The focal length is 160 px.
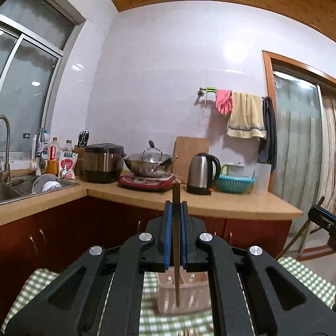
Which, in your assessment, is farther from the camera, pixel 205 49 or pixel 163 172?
pixel 205 49

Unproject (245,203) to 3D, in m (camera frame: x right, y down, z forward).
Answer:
(0.395, 0.184, 0.728)

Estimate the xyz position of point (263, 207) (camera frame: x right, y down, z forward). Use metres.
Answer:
(0.469, 0.196, 0.674)

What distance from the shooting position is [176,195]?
0.117 m

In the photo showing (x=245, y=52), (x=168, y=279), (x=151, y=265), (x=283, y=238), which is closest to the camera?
(x=151, y=265)

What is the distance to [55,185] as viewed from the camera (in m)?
0.687

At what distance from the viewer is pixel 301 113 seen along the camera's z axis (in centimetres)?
120.3

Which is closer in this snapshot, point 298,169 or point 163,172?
point 163,172

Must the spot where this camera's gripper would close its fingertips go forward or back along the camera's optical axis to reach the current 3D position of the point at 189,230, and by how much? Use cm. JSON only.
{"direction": "back", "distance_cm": 4.5}

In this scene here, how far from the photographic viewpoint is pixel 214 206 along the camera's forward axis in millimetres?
682

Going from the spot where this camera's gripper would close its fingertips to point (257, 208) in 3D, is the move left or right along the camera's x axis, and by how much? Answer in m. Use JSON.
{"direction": "right", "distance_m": 0.412}

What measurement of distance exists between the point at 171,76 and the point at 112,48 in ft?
2.868

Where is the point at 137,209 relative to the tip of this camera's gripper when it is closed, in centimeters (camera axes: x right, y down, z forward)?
(-15.1, 16.5, 60.5)

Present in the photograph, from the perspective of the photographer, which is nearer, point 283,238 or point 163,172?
point 283,238

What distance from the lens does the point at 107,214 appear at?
0.777 m

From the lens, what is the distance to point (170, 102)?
1.237m

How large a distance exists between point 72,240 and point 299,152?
6.705 feet

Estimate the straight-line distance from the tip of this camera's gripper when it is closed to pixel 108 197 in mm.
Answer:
704

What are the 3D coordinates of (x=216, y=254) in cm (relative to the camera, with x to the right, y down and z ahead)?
(2.1, 3.8, 6.1)

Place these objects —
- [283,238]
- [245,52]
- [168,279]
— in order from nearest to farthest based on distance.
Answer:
[168,279]
[283,238]
[245,52]

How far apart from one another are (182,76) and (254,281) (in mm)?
1425

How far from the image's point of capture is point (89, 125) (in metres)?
1.418

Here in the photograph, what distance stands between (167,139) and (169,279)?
108.1cm

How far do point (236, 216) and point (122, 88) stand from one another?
1397mm

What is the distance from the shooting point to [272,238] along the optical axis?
0.607 m

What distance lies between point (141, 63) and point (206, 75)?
24.93 inches

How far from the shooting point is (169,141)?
1.259 meters
